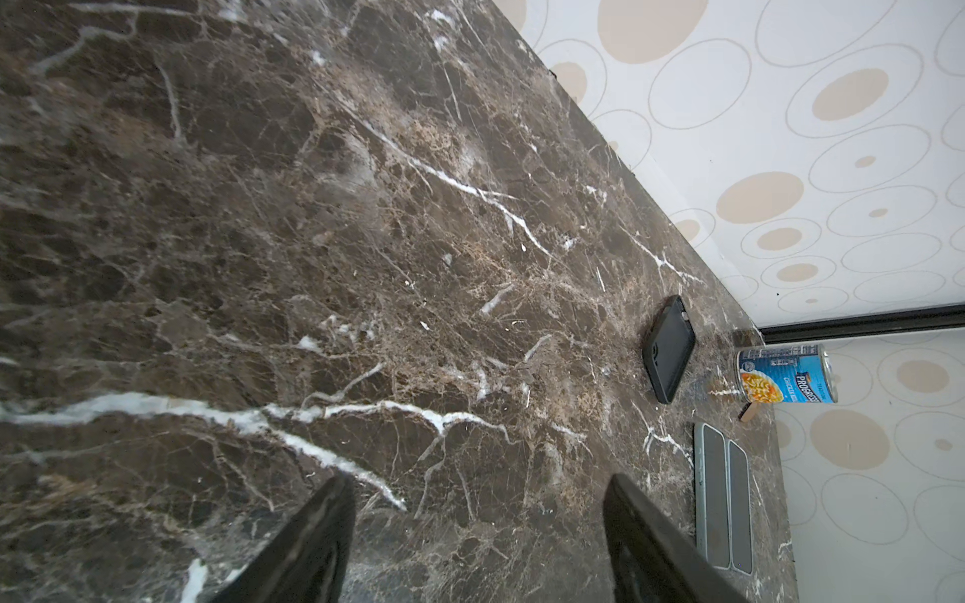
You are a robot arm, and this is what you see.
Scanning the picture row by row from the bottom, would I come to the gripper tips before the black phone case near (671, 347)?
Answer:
Yes.
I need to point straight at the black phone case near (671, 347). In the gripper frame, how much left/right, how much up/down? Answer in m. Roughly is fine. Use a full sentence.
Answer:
The sideways and vertical offset from the gripper's axis to the black phone case near (671, 347) is 0.25 m right and 0.16 m down.
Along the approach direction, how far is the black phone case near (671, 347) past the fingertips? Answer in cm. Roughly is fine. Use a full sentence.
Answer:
To be level with the black phone case near (671, 347), the gripper must still advance 30 cm.
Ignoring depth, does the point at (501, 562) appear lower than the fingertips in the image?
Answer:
Yes.
